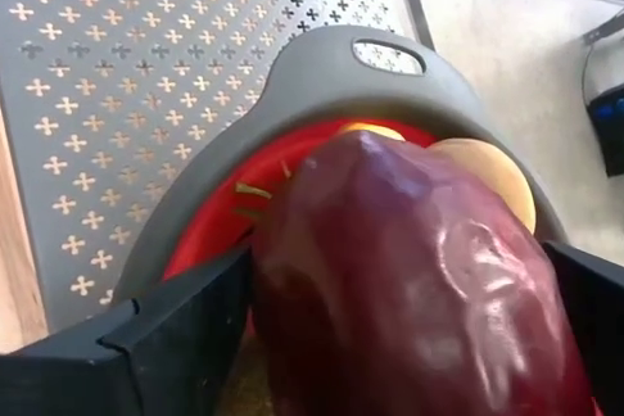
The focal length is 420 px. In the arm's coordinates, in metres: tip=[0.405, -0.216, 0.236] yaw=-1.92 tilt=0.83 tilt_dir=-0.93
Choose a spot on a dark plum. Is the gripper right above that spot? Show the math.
Dark plum: at (421, 288)
Where the gripper would land: (408, 265)
Error right in the image ~ -0.019 m, ignoring height (the point only appears right of the landing spot because of the viewpoint)
Error up in the image ~ -0.009 m
Image right, in the arm's axes = (cos(yaw), sin(yaw)) = (cos(-1.92), sin(-1.92)) = (-0.342, -0.940)
Image up, in the arm's axes = (-sin(yaw), cos(yaw)) = (0.940, -0.342)
Move = error right * image right + error up * image up = -0.019 * (-0.342, -0.940) + (-0.009) * (0.940, -0.342) = (-0.002, 0.021) m
Target = tip + move = (0.405, -0.216) + (-0.002, 0.021) = (0.403, -0.195) m
Length of the move = sqrt((-0.002)**2 + 0.021**2) = 0.021 m
Lined up (within 0.02 m)? 0.021 >= 0.02, so no
